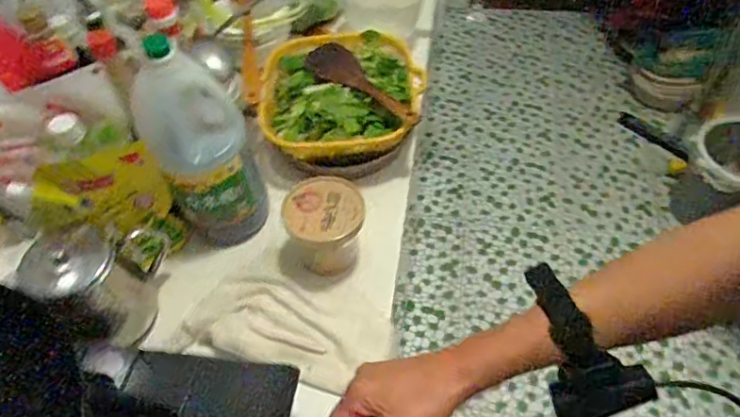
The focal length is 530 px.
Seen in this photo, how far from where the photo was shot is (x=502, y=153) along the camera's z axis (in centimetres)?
205.0

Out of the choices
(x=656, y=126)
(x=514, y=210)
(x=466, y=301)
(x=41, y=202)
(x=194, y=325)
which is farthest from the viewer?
(x=656, y=126)

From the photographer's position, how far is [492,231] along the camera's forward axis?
1813 millimetres

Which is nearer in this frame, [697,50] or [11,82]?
[11,82]

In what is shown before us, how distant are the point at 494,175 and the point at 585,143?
0.43 meters

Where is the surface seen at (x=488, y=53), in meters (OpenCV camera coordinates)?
(0.555, -0.724, 2.473)

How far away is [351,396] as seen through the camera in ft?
1.28

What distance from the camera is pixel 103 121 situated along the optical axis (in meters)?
0.66

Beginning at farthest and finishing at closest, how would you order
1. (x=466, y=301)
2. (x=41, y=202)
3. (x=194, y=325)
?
(x=466, y=301) > (x=194, y=325) > (x=41, y=202)

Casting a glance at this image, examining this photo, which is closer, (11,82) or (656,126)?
(11,82)

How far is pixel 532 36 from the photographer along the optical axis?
2.60 m

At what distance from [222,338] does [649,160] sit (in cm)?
189.8

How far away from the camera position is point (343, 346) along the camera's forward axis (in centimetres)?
64.5

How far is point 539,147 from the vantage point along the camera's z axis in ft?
6.80

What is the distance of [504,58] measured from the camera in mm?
2460

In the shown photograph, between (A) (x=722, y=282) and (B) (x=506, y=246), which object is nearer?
(A) (x=722, y=282)

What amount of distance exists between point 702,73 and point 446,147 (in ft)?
3.41

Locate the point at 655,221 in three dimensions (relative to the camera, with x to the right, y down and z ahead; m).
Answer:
(0.983, 0.044, 1.816)

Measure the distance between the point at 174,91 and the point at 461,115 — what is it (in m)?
1.74

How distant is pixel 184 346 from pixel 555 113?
194.7 centimetres

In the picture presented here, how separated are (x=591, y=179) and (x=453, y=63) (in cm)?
85.2

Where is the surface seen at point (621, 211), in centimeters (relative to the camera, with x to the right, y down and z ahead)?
(88.2, 1.2, 184.9)

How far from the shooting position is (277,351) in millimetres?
641
